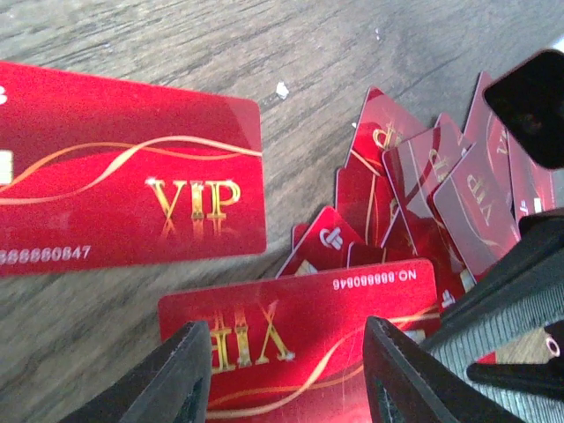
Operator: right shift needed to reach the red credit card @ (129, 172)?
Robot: no
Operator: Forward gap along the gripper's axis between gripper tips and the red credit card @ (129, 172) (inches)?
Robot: 0.9 inches more.
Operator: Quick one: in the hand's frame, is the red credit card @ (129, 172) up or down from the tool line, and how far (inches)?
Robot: Move the gripper 1.6 inches up.
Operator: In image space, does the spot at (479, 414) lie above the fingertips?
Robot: No.
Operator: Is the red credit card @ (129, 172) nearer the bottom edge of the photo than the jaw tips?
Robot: No.
